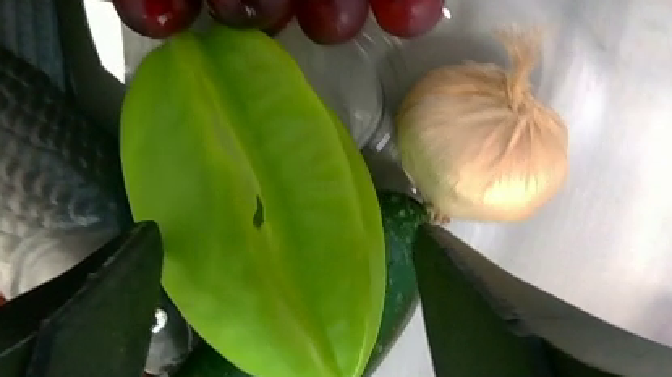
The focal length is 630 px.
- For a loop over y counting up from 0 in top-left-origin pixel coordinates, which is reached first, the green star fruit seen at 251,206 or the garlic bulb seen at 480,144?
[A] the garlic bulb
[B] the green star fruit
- A
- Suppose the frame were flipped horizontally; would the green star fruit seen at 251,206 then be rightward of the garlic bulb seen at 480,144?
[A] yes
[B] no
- A
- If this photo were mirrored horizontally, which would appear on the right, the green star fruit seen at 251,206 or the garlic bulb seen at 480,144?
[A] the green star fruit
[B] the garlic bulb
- A
